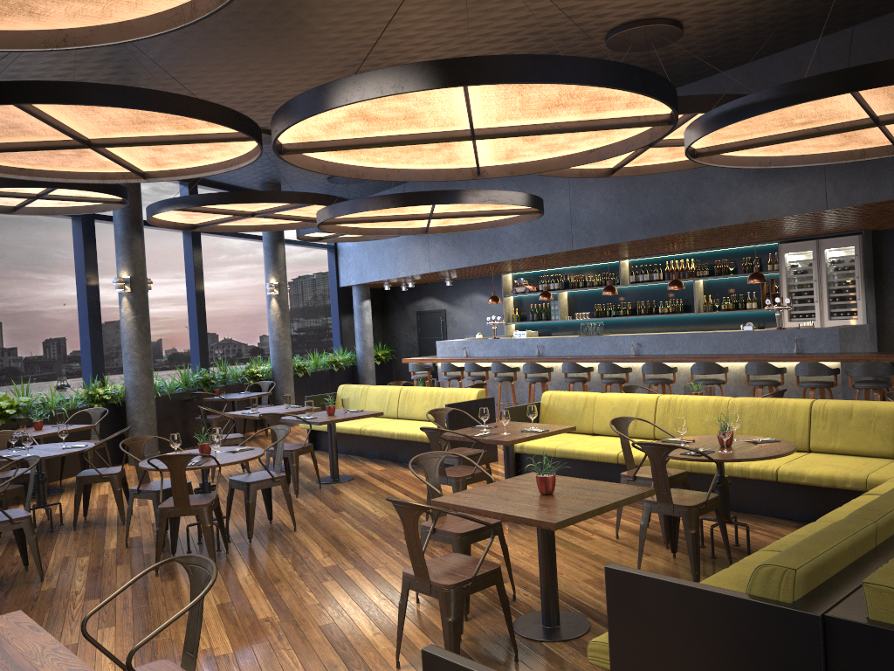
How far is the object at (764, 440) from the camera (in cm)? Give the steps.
Edge pixels: (744, 442), (779, 439)
True size ≈ 25.2 cm
Size in pixels = sqrt((779 - 744)^2 + (442 - 439)^2) = 35 px
Focal length ≈ 770 px
Depth = focal length * true size / size in pixels = 770 * 25.2 / 35 = 554.4 cm
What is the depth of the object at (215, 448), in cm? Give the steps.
Edge pixels: (219, 432), (214, 459)
True size ≈ 21.6 cm
Size in pixels = sqrt((219 - 214)^2 + (459 - 432)^2) = 27 px
Depth = focal length * true size / size in pixels = 770 * 21.6 / 27 = 616.0 cm
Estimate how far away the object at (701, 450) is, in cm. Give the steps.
Edge pixels: (680, 454), (714, 451)
True size ≈ 23.9 cm
Size in pixels = sqrt((714 - 680)^2 + (454 - 451)^2) = 34 px
Depth = focal length * true size / size in pixels = 770 * 23.9 / 34 = 541.3 cm
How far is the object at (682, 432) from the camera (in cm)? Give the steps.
Edge pixels: (678, 416), (686, 444)
True size ≈ 21.0 cm
Size in pixels = sqrt((686 - 678)^2 + (444 - 416)^2) = 29 px
Depth = focal length * true size / size in pixels = 770 * 21.0 / 29 = 557.6 cm
